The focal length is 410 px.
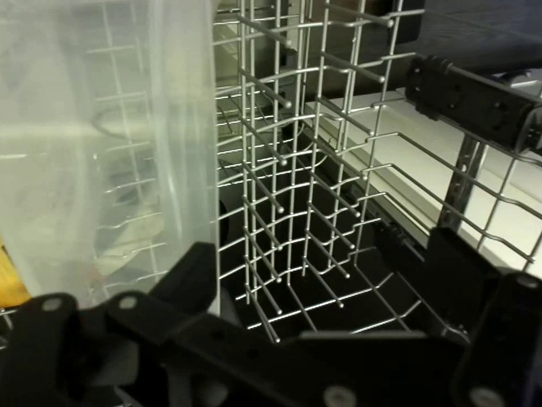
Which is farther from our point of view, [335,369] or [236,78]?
[236,78]

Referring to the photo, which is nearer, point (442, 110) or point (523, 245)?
point (442, 110)

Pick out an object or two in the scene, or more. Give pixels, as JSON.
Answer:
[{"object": "container", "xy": [90, 147]}]

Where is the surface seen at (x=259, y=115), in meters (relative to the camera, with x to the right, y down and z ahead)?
(-0.012, -0.086, 0.405)

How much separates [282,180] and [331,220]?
10.2 centimetres

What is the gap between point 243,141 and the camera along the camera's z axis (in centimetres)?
38.7

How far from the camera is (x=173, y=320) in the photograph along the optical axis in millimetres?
96

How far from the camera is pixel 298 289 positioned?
53.7 centimetres

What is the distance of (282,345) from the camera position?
86 millimetres

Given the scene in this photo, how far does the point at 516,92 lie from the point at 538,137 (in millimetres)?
40

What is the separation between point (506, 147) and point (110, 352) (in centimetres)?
36.0

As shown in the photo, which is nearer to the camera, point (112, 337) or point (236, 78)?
point (112, 337)

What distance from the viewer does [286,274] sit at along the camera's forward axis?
21.16 inches

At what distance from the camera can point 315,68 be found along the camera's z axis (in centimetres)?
39.0

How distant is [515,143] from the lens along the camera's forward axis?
343 mm

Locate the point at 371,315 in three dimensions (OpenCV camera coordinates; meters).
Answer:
(0.123, 0.138, 0.522)

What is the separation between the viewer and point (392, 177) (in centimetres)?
67.7
